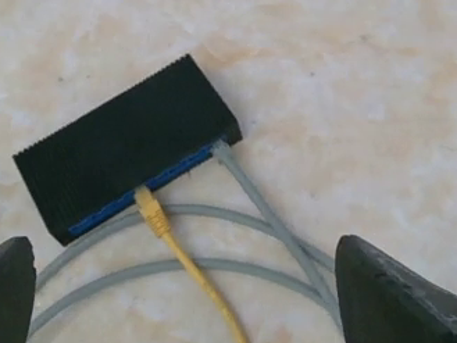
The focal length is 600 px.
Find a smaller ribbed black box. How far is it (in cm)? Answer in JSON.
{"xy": [142, 138], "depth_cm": 39.3}
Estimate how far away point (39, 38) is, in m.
0.48
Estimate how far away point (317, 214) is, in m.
0.38
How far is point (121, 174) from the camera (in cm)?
38.4
